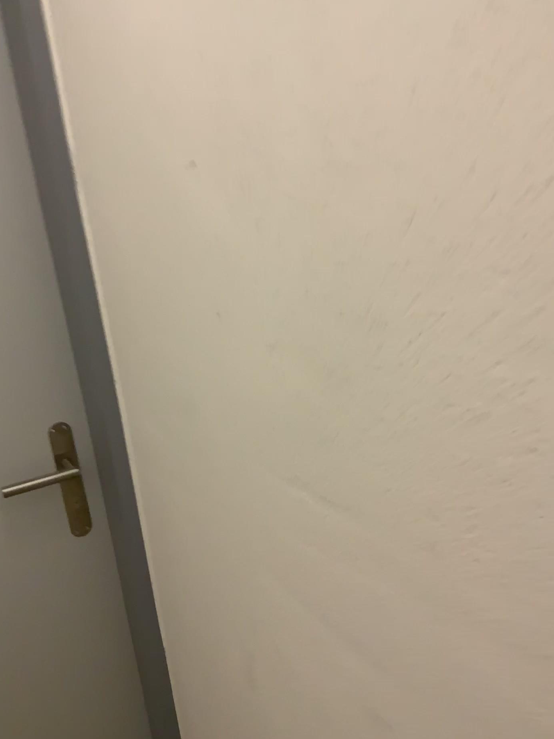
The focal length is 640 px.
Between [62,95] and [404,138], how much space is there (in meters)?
0.71

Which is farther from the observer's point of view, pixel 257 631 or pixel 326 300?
pixel 257 631

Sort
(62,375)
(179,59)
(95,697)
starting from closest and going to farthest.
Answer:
(179,59)
(62,375)
(95,697)

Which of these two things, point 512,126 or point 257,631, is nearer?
point 512,126

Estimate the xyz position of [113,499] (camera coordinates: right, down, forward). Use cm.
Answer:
(-30, 23, 116)

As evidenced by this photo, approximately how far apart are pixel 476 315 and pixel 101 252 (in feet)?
2.35

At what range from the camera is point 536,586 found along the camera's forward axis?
410mm

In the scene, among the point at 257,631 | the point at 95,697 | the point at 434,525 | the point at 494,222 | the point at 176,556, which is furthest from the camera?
the point at 95,697

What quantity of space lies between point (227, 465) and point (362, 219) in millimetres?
415

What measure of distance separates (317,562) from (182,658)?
2.16 feet

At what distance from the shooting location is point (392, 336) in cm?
47

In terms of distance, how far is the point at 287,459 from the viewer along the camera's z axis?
0.65 meters

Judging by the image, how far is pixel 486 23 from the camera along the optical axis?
1.12 ft

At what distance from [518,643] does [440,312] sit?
232 mm

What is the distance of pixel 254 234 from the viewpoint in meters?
0.60

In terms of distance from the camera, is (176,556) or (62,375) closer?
(176,556)

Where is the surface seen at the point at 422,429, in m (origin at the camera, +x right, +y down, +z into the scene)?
(0.11, 0.04, 0.47)

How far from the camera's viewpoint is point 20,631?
1.21 meters

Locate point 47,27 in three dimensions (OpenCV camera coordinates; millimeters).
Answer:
(-335, -499, 919)

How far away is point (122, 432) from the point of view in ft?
3.59

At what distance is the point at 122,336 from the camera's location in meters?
0.99

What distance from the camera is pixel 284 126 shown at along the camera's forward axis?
20.3 inches

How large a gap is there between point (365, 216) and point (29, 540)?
984mm
